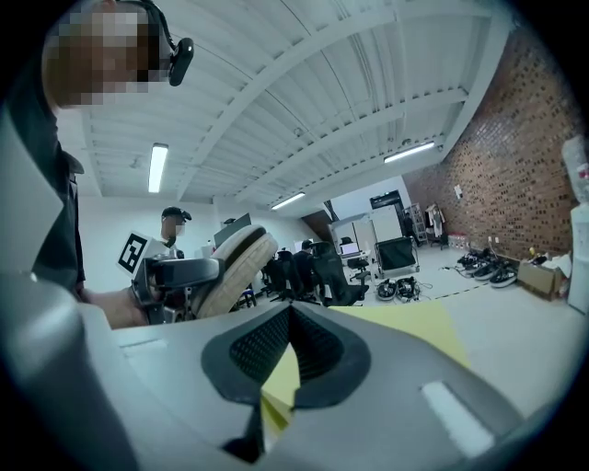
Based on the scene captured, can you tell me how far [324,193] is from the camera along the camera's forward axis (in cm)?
428.6

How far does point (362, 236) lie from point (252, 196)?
12.714 ft

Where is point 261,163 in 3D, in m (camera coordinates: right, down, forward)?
(-0.661, -1.412, 2.592)

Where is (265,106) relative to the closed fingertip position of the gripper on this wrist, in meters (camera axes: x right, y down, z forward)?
(-0.360, -1.663, 1.266)

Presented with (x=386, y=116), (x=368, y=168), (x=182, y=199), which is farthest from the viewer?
(x=368, y=168)

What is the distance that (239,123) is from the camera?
1.547 m

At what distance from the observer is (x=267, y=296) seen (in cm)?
338.7

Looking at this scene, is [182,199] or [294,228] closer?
[182,199]

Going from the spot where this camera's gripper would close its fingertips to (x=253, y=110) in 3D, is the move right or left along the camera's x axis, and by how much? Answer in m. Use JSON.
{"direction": "left", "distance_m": 0.519}

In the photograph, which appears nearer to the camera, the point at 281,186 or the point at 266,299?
the point at 266,299

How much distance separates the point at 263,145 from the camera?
2111 mm

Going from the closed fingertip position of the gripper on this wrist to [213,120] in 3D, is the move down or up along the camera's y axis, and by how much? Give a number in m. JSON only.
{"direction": "up", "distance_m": 1.509}

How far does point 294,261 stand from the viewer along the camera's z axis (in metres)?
2.175

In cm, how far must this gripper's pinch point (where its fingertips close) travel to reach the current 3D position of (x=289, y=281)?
222.2

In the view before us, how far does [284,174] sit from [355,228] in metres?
3.126

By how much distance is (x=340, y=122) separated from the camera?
1842 millimetres

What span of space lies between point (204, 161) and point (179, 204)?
134.6 centimetres

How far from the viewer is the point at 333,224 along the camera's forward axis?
515.8cm

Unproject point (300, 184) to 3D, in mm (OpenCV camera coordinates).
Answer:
(177, -1432, 3948)

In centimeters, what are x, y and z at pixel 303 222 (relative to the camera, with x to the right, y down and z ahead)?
(38.1, -46.8, 597.9)

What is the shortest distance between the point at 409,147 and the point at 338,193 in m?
2.355

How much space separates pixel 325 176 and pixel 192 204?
11.710 feet

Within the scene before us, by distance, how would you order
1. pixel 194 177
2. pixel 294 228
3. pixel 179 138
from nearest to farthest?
pixel 179 138
pixel 194 177
pixel 294 228

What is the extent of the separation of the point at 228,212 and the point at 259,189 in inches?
41.78

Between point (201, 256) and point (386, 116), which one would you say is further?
point (201, 256)

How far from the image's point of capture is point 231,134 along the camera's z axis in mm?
1699

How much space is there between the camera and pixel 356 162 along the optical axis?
3.170 metres
